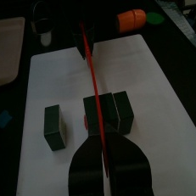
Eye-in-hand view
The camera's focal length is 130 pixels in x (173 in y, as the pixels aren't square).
how far apart the white cutting board at (152,94) and the orange toy at (131,18)
Measure in centimeters. Tell me briefly.
Answer: About 18cm.
What would the orange toy at (131,18) measure tip to tip? Measure in centimeters. Tell me briefly.
Answer: I'd guess 8cm.
If I'm looking through this camera, how far away is the white cutting board at (152,94)? Measure in centimeters. Tell me briefly.
Answer: Estimated at 25cm.
Along the viewing direction, how far away is the orange toy at (131,18)? Measure in centimeters. Tell me briefly.
Answer: About 34cm.
